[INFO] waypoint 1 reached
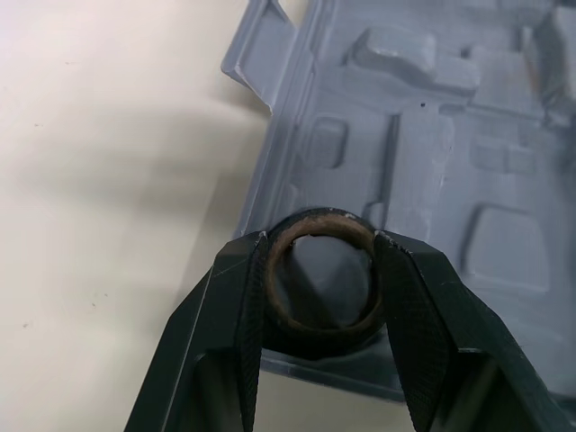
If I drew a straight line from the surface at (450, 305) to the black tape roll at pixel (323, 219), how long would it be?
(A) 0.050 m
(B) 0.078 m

(A)

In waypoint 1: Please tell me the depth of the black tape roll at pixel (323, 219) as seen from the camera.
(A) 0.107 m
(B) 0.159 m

(A)

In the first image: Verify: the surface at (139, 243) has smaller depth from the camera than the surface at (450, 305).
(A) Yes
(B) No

(B)

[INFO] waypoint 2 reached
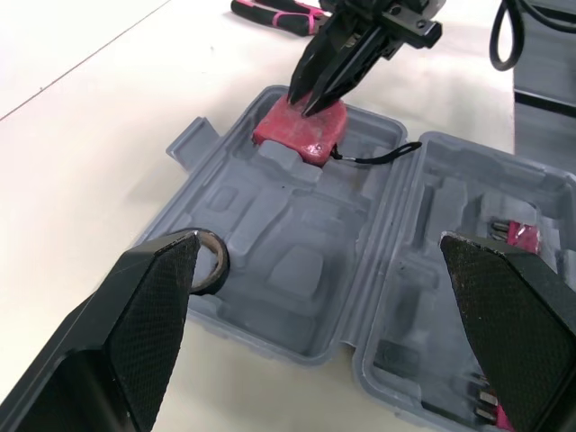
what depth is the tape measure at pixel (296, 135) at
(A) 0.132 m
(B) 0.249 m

(B)

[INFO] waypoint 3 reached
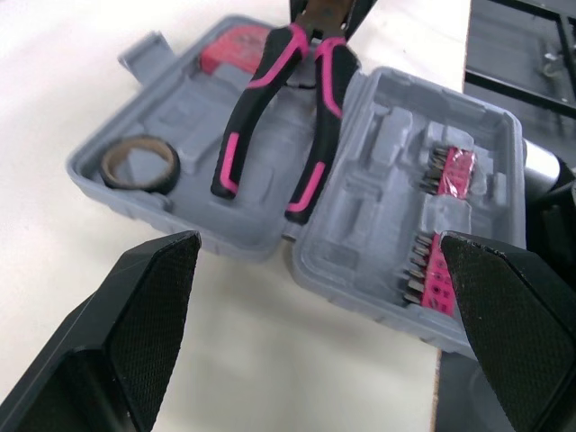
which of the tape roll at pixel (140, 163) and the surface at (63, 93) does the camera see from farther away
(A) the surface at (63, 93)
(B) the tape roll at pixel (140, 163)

(A)

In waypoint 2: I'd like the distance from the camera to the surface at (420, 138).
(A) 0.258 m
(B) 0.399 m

(A)

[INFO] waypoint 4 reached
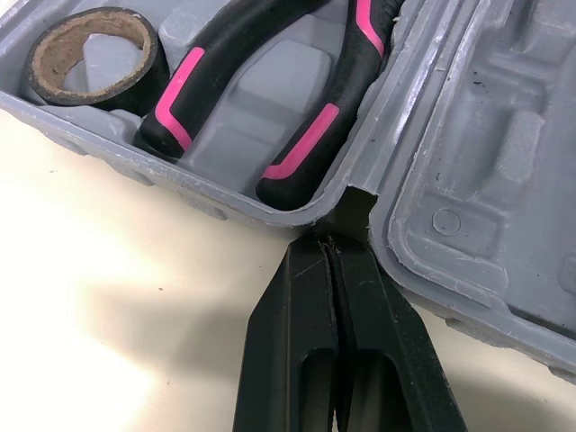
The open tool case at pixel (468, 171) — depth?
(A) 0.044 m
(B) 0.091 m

(B)

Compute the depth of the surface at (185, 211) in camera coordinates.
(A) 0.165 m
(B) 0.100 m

(B)

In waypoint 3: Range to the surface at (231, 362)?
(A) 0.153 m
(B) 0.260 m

(A)

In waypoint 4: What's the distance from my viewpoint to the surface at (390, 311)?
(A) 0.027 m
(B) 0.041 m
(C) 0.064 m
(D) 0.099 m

(C)

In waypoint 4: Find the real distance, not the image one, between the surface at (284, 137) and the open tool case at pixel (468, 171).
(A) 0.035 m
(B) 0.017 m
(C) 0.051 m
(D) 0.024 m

(C)

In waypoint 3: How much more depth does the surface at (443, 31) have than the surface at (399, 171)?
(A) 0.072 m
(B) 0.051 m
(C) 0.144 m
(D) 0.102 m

(C)

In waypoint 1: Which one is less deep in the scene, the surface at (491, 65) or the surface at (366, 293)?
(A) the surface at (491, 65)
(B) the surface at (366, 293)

(B)

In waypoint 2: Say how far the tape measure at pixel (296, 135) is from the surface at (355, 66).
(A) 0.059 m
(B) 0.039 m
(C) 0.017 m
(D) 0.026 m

(A)

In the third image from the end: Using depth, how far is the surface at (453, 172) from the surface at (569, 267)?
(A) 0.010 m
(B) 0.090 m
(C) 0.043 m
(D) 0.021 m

(B)

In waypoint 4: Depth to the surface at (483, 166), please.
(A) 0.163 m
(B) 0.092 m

(B)

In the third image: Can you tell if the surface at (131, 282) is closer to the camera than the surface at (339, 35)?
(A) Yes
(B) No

(A)

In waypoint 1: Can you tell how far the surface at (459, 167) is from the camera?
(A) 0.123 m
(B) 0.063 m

(A)

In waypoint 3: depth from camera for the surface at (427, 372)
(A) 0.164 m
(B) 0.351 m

(A)

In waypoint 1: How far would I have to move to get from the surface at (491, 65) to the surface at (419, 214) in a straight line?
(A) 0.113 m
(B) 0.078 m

(B)

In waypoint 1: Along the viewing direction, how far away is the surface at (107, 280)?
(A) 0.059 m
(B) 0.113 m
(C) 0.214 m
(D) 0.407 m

(B)

